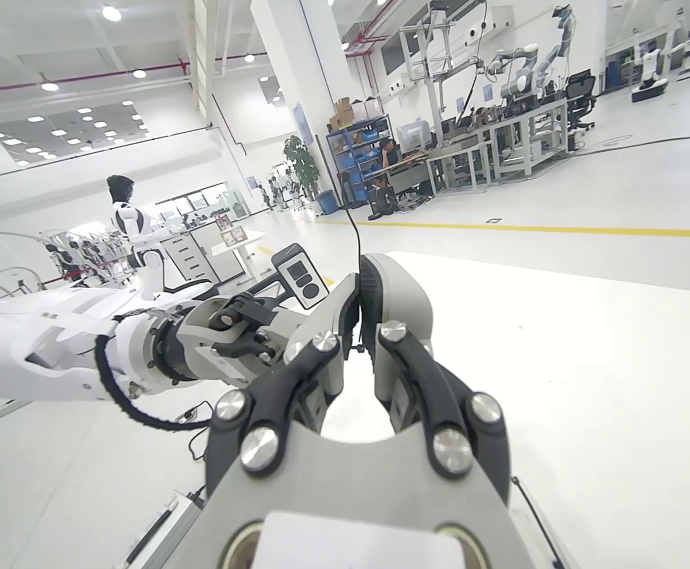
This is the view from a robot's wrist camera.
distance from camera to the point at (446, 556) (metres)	0.04
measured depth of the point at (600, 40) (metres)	3.88
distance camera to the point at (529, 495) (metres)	0.24
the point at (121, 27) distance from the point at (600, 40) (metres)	8.65
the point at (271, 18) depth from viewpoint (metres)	3.96
